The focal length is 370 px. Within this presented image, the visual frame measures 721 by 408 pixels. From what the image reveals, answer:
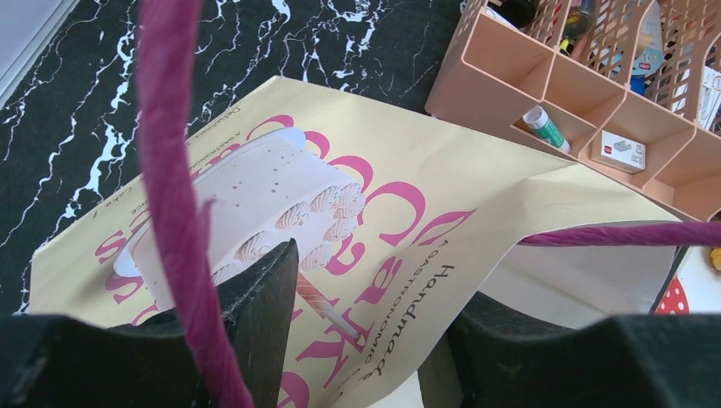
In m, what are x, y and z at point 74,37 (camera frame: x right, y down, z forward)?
(-0.268, -0.163, 0.348)

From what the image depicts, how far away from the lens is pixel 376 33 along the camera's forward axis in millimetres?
416

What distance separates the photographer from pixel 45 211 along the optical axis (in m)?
0.306

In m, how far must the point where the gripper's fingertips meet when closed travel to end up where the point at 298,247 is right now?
0.022

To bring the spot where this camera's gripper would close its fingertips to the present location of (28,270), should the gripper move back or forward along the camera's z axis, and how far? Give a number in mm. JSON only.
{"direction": "forward", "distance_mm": 143}

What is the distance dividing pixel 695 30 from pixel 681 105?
106 millimetres

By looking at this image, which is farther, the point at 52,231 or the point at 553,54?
the point at 553,54

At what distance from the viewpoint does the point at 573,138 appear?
1.261ft

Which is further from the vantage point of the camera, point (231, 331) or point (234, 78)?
point (234, 78)

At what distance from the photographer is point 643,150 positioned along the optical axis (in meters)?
0.395

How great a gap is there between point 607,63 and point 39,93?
58.6 cm

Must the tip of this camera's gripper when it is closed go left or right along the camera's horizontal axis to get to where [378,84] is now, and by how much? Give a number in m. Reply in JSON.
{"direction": "right", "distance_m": 0.029}

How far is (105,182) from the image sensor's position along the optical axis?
32.2 cm

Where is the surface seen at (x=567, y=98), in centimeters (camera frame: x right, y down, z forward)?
(22.1, -11.4, 37.7)

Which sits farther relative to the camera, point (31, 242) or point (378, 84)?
point (378, 84)

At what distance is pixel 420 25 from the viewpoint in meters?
0.432

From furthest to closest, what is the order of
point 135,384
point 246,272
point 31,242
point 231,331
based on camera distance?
point 31,242
point 246,272
point 231,331
point 135,384

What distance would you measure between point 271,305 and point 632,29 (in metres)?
0.482

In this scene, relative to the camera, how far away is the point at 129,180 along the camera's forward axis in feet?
1.069

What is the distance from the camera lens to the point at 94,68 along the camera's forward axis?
0.344 meters

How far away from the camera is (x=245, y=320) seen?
0.265ft

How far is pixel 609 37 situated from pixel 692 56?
0.288ft

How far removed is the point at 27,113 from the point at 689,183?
2.265ft

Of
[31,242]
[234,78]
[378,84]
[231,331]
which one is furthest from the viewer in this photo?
[378,84]

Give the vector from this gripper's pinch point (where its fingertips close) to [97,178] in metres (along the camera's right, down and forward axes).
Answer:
(-0.224, -0.044, 0.171)

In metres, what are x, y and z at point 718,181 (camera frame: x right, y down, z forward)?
(0.395, -0.028, 0.393)
